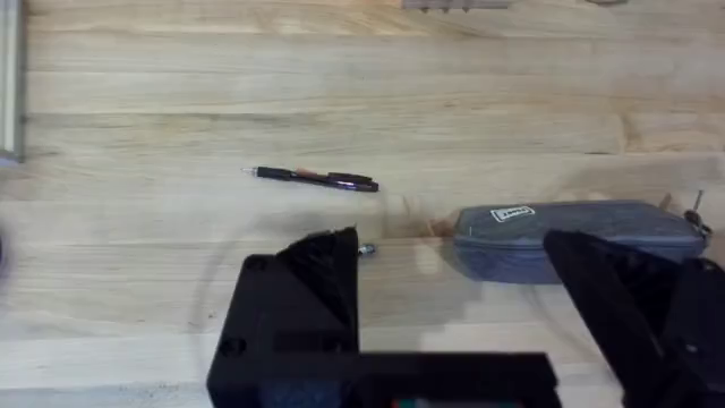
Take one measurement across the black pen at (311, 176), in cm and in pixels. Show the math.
True size ~ 14.4 cm
Opposite edges: (243, 168), (377, 185)
Size in the image = sqrt((377 - 243)**2 + (185 - 168)**2) = 135 px
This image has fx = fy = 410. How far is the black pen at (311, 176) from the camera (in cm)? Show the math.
Depth = focal length * true size / size in the image = 410 * 14.4 / 135 = 43.7 cm
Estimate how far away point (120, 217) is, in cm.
42.3
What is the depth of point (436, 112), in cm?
45.8
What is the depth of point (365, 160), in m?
0.45
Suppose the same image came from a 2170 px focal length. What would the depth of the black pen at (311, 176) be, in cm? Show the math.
Depth = focal length * true size / size in the image = 2170 * 14.4 / 135 = 231.5 cm
